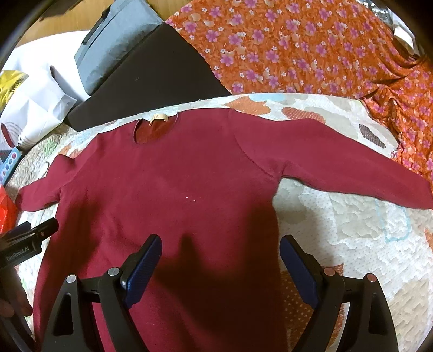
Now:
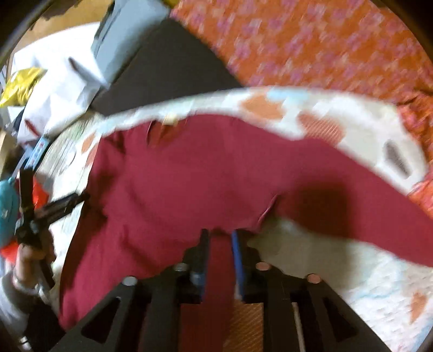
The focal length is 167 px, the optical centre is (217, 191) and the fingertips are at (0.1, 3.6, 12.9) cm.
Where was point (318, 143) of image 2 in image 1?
[310, 121]
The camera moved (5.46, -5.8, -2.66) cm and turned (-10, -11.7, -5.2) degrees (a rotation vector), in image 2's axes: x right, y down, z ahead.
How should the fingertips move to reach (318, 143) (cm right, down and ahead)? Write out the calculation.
Match in image 1: (310, 121)
Lens distortion: too large to triangulate
Depth by eye ≈ 18.7 cm
Right of the camera ≈ 13.5 cm
Down from the camera ≈ -6.4 cm
From the fingertips = (right, down, depth) − fingertips = (13.5, -6.4, 18.7) − (0.1, 3.6, 12.9) = (13.4, -10.0, 5.8) cm
Is that point where the fingertips would close? no
